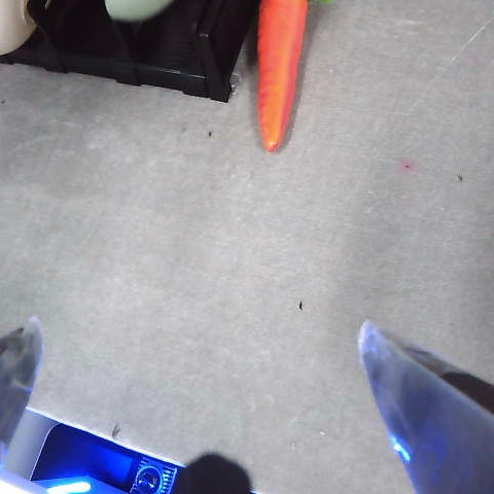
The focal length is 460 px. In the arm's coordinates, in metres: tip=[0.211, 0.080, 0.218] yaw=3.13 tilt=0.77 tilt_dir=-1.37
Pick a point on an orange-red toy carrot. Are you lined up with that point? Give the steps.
Orange-red toy carrot: at (282, 18)
Going straight down, the gripper lands at: (258, 390)
Gap right in the image ≈ 0.032 m
Gap up in the image ≈ 0.281 m
Image right, in the arm's axes = (cos(yaw), sin(yaw)) = (cos(3.13), sin(3.13)) = (-1.000, 0.012)
Image up, in the arm's axes = (-sin(yaw), cos(yaw)) = (-0.012, -1.000)
Move = gap right × image right + gap up × image up = 0.032 × (-1.000, 0.012) + 0.281 × (-0.012, -1.000) = (-0.035, -0.281) m
New position = tip + move = (0.211, 0.080) + (-0.035, -0.281) = (0.176, -0.201) m
Distance to move = √((-0.035)² + (-0.281)²) = 0.283 m
Lined up (within 0.02 m)? 0.283 ≥ 0.02, so no
